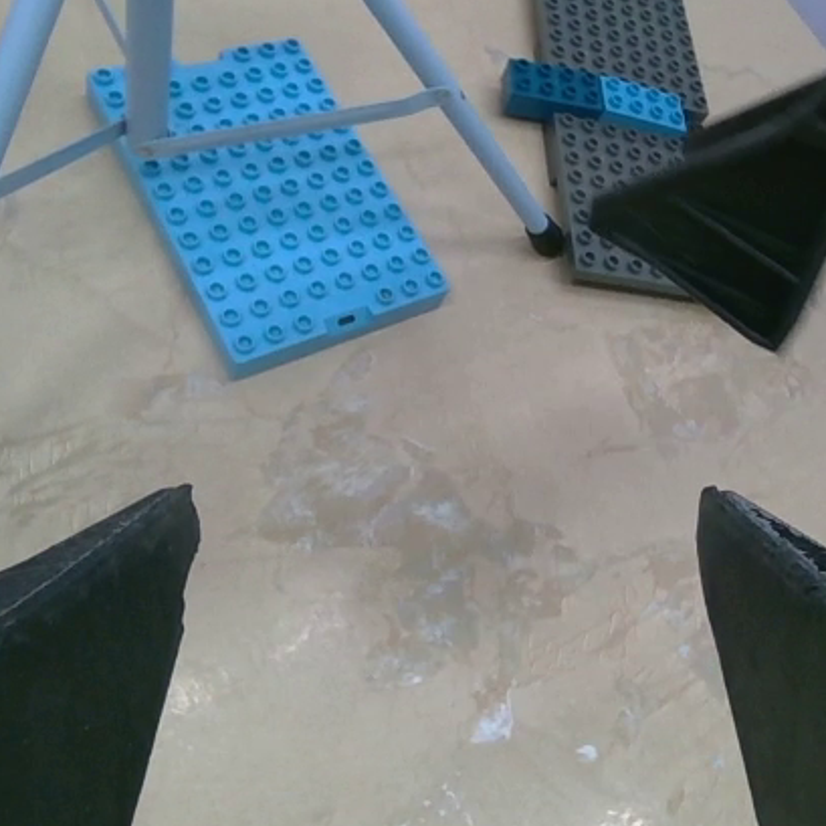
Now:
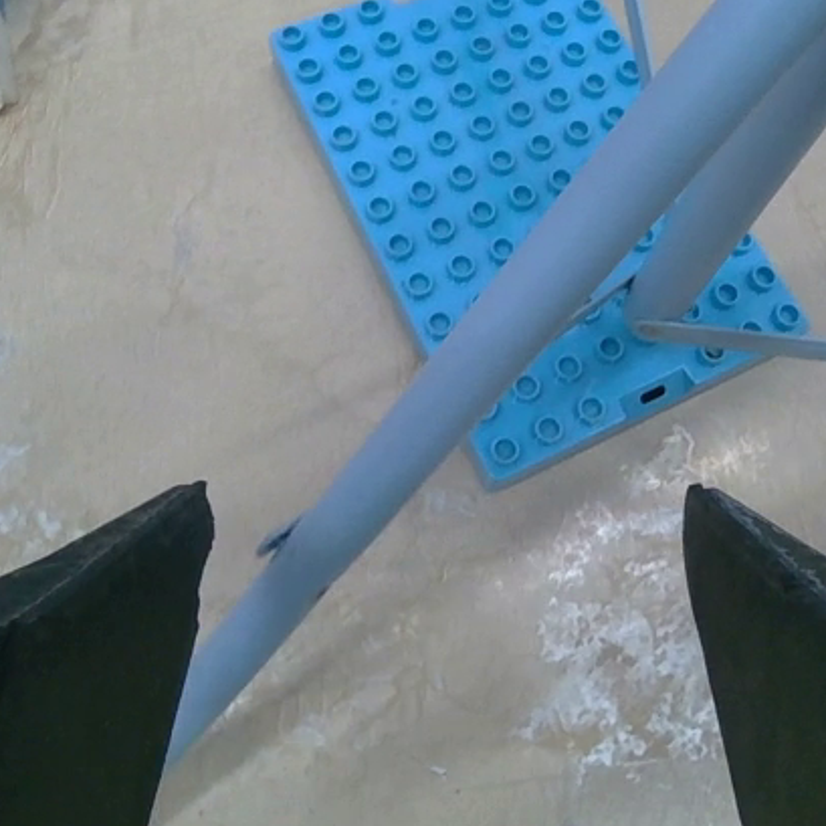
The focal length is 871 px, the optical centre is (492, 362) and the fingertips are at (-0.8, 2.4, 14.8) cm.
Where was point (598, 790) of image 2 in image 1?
[301, 565]
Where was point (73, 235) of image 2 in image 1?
out of view
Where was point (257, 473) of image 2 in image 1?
[63, 360]
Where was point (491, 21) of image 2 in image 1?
[247, 83]
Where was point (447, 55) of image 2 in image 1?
[216, 101]
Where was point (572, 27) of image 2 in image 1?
[303, 94]
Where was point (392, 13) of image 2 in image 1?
[177, 70]
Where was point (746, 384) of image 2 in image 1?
[410, 322]
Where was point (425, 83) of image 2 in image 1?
[199, 116]
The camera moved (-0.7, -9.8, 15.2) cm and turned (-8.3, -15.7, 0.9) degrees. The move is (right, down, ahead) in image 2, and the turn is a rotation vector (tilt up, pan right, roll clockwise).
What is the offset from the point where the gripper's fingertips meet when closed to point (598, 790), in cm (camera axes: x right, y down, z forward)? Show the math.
Same point in image 1: (301, 565)
Lens distortion: small
With the camera's turn undone = (301, 565) rotated by (8.3, 15.7, -0.9) degrees = (547, 433)
Disparity in y = 433 - 790 = -357 px
Pixels from centre = 433 - 362 = 71 px
Depth = (focal length * move down - pixels from centre * move ahead) / disparity = (871 * (-9.8) - 71 * 15.2) / (-357) = (-8535.8 - 1079.2) / (-357) = -9615 / (-357) = 26.9 cm
Right of the camera = (x - centre x) * depth / focal length = (598 - 492) * 26.9 / 871 = 3.3 cm
Down from the camera = (y - centre y) * depth / focal length = (790 - 362) * 26.9 / 871 = 13.2 cm
Offset = (right, down, depth) - fingertips = (3.3, 13.2, 26.9) - (-0.8, 2.4, 14.8) = (4.1, 10.8, 12.1) cm
Between the fingers? no
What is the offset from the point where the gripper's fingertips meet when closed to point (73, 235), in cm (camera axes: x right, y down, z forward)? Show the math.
Same point in image 1: out of view, so can't triangulate
Depth ≈ 31.2 cm
Right of the camera = (x - centre x) * depth / focal length = (73 - 492) * 31.2 / 871 = -15.0 cm
Down from the camera = (y - centre y) * depth / focal length = (235 - 362) * 31.2 / 871 = -4.5 cm
Offset = (right, down, depth) - fingertips = (-15.0, -4.5, 31.2) - (-0.8, 2.4, 14.8) = (-14.2, -6.9, 16.4) cm
Between the fingers? no
